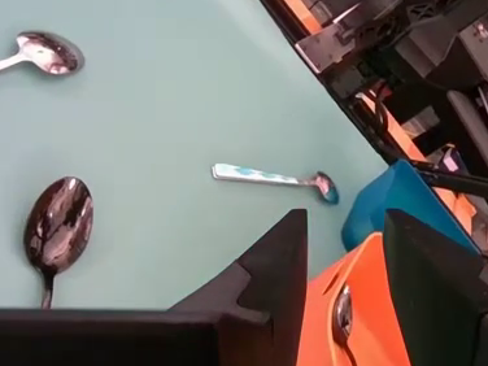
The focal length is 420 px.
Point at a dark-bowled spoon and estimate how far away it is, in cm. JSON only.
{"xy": [59, 226], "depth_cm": 23.6}
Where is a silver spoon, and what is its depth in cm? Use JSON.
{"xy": [43, 51], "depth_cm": 29.3}
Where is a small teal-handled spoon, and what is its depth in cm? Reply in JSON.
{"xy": [277, 179], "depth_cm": 41.0}
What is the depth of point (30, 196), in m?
0.25
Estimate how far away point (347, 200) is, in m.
0.49
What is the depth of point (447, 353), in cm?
7.0
